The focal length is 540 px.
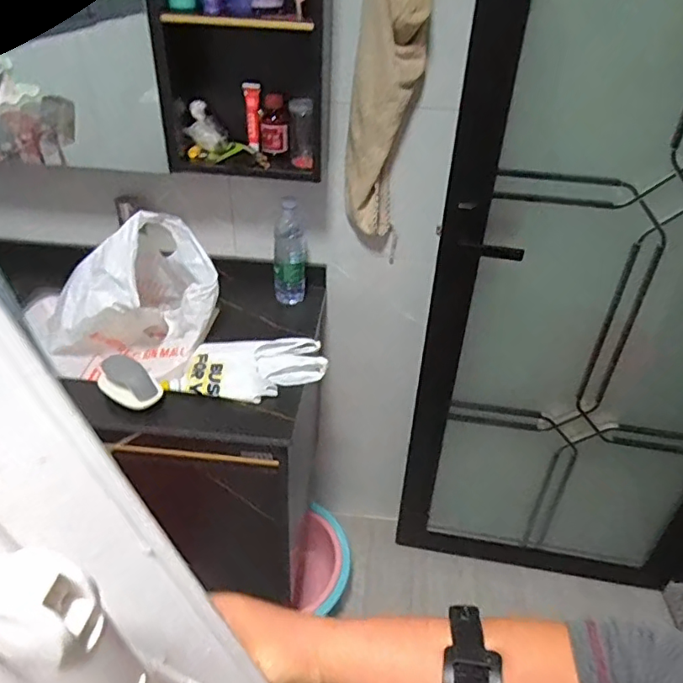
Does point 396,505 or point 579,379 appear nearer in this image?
point 579,379

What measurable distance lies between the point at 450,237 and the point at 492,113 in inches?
8.64

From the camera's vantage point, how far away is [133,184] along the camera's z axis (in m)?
1.15

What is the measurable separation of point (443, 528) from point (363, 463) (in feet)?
0.88

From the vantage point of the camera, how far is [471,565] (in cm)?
142.0

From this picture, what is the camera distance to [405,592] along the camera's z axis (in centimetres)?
139.5

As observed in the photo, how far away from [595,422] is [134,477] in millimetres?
923

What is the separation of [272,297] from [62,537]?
863 millimetres

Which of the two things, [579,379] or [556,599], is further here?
[556,599]

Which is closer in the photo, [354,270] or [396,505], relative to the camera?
[354,270]

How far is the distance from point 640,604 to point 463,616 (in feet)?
4.23

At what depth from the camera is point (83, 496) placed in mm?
223

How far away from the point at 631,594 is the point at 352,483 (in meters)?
0.75

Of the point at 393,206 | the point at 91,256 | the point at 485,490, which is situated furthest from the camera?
the point at 485,490

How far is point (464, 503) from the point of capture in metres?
1.34

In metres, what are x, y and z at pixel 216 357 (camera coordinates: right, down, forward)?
(-0.208, 0.027, 0.905)

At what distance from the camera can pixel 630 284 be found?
38.14 inches

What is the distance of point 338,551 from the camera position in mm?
1343

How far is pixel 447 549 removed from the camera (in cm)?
142.4

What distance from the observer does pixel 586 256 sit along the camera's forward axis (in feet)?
3.12

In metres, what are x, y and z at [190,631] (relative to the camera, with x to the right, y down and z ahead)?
(-0.079, 0.152, 0.285)

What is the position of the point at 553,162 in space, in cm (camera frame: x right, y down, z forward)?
(55.9, -47.2, 143.7)

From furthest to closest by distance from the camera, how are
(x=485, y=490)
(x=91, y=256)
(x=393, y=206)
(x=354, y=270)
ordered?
1. (x=485, y=490)
2. (x=354, y=270)
3. (x=393, y=206)
4. (x=91, y=256)
